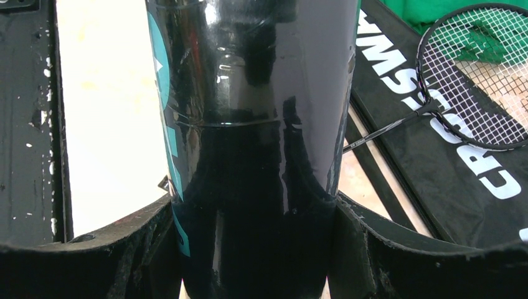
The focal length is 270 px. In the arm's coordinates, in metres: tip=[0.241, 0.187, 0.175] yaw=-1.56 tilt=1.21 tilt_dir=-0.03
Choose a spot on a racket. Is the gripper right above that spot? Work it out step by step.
Racket: at (472, 56)
Where the gripper would land: (257, 188)
Offset right in the picture: about 0.309 m
Offset up in the picture: about 0.219 m
Picture right, in the arm's axes = (cos(yaw), sin(yaw)) = (cos(-1.56), sin(-1.56)) = (0.011, -1.000)
Picture up, in the arm's axes = (-sin(yaw), cos(yaw)) = (1.000, 0.011)
Move = offset right * picture right + offset up * picture up = 0.309 * (0.011, -1.000) + 0.219 * (1.000, 0.011) = (0.222, -0.307) m
New position = tip + move = (0.241, 0.187) + (0.222, -0.307) = (0.463, -0.120) m
Length of the move = sqrt(0.222^2 + (-0.307)^2) = 0.379 m
Lined up (within 0.02 m)? 0.379 >= 0.02, so no
